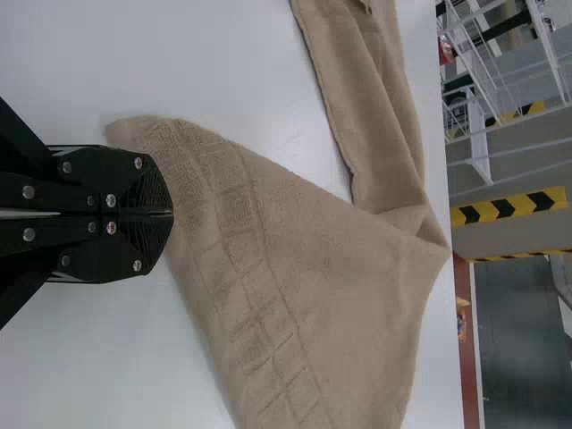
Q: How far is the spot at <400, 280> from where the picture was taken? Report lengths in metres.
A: about 0.36 m
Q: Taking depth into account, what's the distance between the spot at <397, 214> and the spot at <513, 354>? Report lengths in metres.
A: about 3.75 m
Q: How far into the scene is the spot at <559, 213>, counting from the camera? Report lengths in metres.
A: about 1.96 m
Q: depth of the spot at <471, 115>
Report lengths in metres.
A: about 2.07 m
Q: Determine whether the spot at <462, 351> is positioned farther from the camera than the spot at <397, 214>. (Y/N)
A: Y
